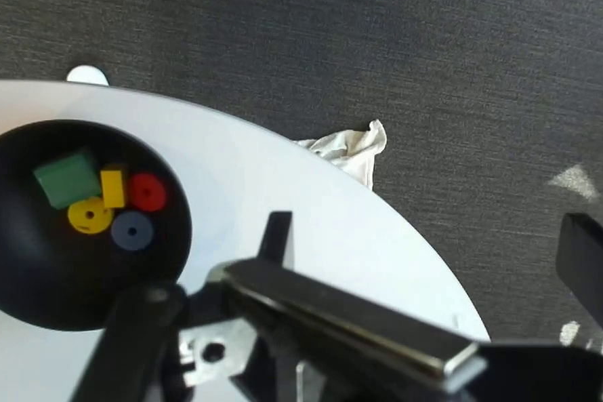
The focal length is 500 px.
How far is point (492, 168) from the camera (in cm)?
127.8
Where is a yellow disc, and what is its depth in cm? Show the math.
Position in the image: (90, 216)
Edge pixels: (70, 223), (112, 209)
Apparent span = sqrt((112 - 70)**2 + (223 - 209)**2) = 44 px
Real span ~ 3.6 cm
Distance from the camera = focal length * real span / apparent span = 500 * 3.6 / 44 = 40.9 cm
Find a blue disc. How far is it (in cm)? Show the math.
Position in the image: (132, 230)
Edge pixels: (111, 230), (153, 230)
Apparent span = 153 - 111 = 42 px
Real span ~ 3.5 cm
Distance from the camera = focal length * real span / apparent span = 500 * 3.5 / 42 = 41.7 cm
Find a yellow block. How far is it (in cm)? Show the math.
Position in the image: (114, 190)
Edge pixels: (113, 165), (113, 207)
Apparent span = 207 - 165 = 42 px
Real span ~ 3.6 cm
Distance from the camera = focal length * real span / apparent span = 500 * 3.6 / 42 = 42.9 cm
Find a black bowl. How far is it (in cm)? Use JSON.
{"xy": [51, 272], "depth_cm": 41.6}
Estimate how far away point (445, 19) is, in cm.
116.2
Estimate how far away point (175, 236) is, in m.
0.411
